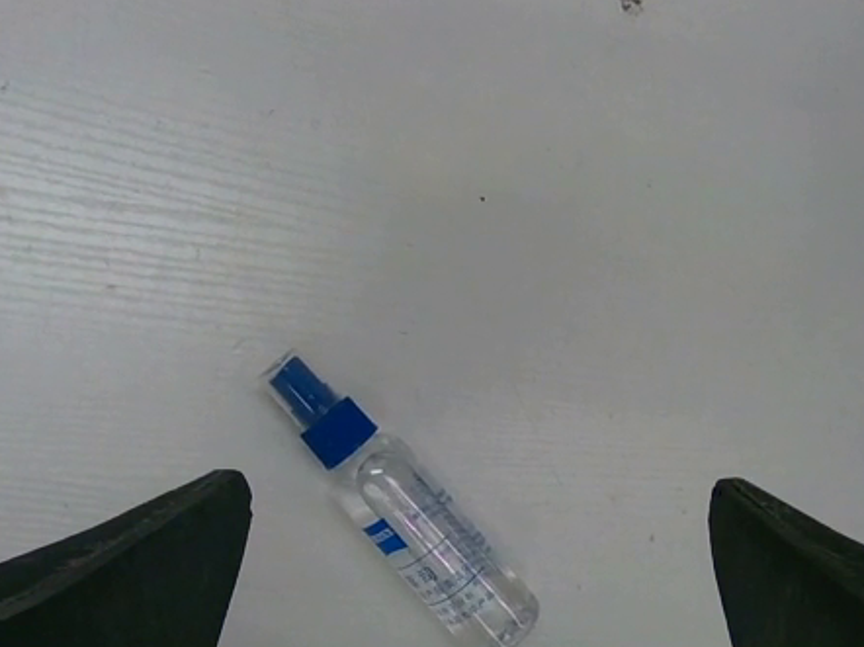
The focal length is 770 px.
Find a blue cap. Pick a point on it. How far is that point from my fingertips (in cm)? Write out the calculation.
Where the fingertips would meet: pixel (474, 490), depth ≈ 14.9 cm
Blue cap: pixel (335, 425), depth ≈ 26.0 cm
Forward = object depth - fingertip depth = 26.0 - 14.9 = 11.1 cm
Right of the fingertips ≈ -5.1 cm
Down from the fingertips ≈ -0.9 cm
Distance = sqrt(forward^2 + right^2 + down^2) = sqrt(11.1^2 + (-5.1)^2 + (-0.9)^2) = 12.2 cm
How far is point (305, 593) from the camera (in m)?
0.27
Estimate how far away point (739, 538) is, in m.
0.13
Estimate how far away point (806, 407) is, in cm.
36.1
